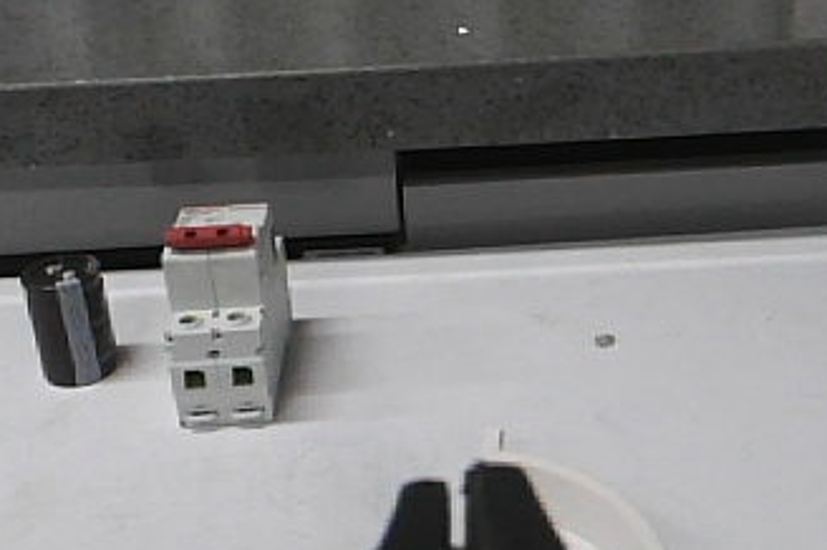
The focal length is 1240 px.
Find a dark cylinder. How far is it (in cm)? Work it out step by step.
Location: (64, 286)
Endpoints: (56, 256), (85, 383)
Apparent size = √((85 − 56)² + (383 − 256)²) = 130 px
Physical size ≈ 5.2 cm
Depth = focal length × physical size ÷ apparent size = 1240 × 5.2 ÷ 130 = 49.6 cm
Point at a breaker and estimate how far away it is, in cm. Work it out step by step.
Location: (225, 253)
Endpoints: (221, 208), (234, 422)
Apparent size = √((234 − 221)² + (422 − 208)²) = 214 px
Physical size ≈ 8.0 cm
Depth = focal length × physical size ÷ apparent size = 1240 × 8.0 ÷ 214 = 46.4 cm
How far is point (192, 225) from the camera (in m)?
0.457
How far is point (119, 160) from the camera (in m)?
0.552
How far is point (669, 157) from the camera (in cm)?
57.4
